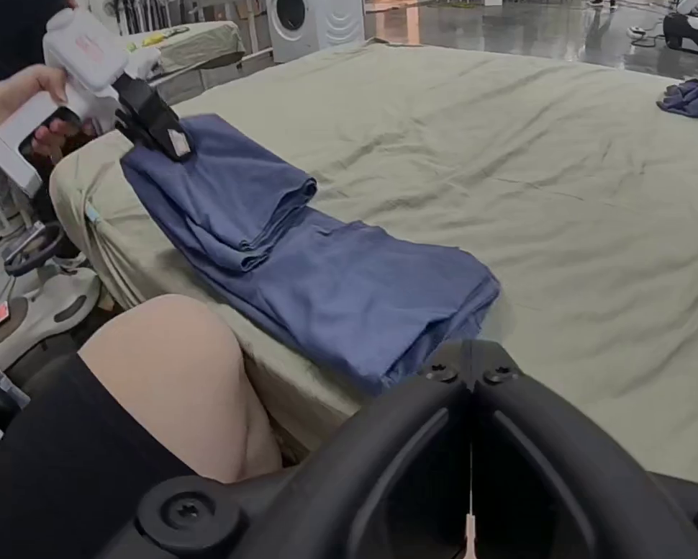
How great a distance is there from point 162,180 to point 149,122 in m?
0.061

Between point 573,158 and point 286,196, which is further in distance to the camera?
point 573,158

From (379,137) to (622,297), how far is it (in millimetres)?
478

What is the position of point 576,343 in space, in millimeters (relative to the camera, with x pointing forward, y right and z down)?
(316, 189, 64)

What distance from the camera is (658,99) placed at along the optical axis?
669 mm

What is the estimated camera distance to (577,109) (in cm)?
67.4

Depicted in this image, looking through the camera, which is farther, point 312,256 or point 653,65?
point 653,65

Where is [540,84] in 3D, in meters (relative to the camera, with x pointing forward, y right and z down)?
(0.805, 0.440, -0.452)

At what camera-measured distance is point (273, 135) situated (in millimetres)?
760

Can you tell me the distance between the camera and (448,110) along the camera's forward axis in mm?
734

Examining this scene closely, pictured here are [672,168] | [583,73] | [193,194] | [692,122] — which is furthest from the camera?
[583,73]

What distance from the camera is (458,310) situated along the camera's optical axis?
0.325m

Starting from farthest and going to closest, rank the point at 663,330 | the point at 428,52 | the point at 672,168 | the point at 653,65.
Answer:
the point at 653,65 > the point at 428,52 > the point at 672,168 > the point at 663,330

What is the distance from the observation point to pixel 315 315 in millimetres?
346

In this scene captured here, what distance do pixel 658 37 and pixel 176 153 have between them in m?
4.702

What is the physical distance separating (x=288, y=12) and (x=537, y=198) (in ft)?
10.247

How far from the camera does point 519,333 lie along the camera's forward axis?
1.114 ft

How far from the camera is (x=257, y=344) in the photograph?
1.254 ft

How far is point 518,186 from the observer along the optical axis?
50.4 cm

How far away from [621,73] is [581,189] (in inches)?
27.57

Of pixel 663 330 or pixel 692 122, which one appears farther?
pixel 692 122

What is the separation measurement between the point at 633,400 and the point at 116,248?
637 mm

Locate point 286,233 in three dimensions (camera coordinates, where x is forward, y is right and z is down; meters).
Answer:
(0.424, -0.065, -0.045)
